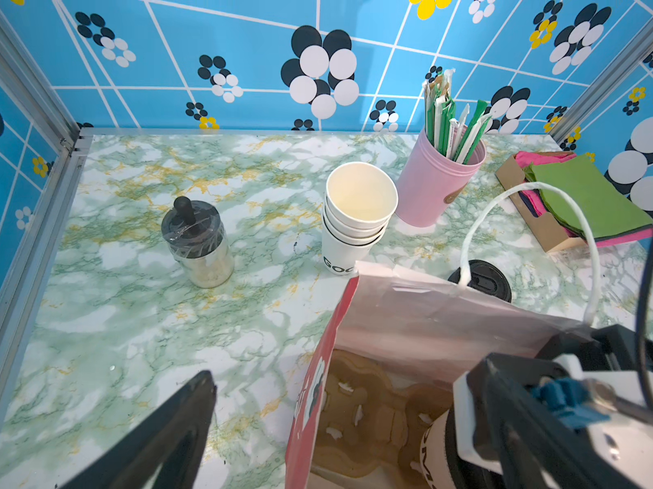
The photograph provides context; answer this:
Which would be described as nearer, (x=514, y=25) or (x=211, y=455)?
(x=211, y=455)

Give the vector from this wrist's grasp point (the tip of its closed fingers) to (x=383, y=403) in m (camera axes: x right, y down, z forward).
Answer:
(0.062, 0.131, 0.235)

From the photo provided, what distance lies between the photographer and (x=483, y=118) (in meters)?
0.309

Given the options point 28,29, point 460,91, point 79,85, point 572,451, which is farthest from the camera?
point 460,91

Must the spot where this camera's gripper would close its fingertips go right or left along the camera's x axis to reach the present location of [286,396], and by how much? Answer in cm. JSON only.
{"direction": "left", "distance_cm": 5.4}

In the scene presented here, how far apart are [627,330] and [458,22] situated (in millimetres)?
572

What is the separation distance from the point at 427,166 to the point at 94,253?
1.633 feet

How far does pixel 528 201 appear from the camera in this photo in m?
0.541

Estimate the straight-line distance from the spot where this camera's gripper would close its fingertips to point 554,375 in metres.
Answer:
0.085

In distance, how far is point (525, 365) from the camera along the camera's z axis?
11.0cm

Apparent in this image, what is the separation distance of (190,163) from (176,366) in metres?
0.321

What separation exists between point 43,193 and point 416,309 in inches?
24.72

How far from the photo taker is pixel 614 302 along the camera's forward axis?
487mm

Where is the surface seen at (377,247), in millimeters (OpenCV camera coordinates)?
(94, 2, 479)

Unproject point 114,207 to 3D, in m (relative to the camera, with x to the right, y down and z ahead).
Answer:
(-0.327, -0.057, 0.451)

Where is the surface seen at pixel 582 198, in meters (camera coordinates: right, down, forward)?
(0.536, -0.090, 0.525)

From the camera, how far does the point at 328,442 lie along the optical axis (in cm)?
31.5

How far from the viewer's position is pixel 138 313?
1.261 feet

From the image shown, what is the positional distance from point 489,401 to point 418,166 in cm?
38.4

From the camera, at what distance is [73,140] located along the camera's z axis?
524mm

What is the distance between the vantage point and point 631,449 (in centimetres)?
10.3

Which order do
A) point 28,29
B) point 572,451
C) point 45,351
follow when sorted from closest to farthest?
point 572,451 < point 45,351 < point 28,29

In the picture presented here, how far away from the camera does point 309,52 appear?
49.0cm

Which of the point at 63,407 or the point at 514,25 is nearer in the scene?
the point at 63,407

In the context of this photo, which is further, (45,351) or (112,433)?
(45,351)

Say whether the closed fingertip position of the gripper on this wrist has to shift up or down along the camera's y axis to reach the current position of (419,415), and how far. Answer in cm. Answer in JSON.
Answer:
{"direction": "down", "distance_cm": 14.6}

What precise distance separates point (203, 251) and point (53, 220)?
0.934 feet
